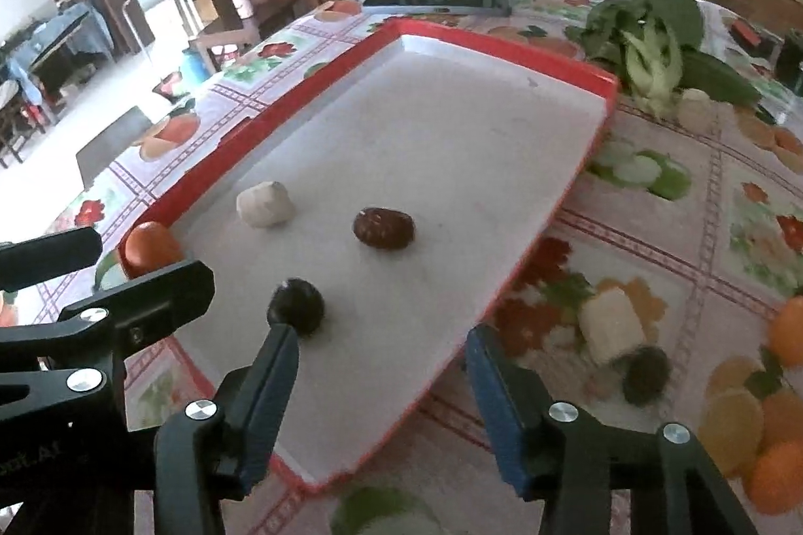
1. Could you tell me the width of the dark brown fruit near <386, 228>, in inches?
0.8
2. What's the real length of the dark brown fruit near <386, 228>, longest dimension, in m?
0.031
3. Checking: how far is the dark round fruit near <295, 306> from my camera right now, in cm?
17.8
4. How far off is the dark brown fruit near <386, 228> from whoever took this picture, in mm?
202
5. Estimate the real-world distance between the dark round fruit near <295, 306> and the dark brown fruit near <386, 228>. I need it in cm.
5.9
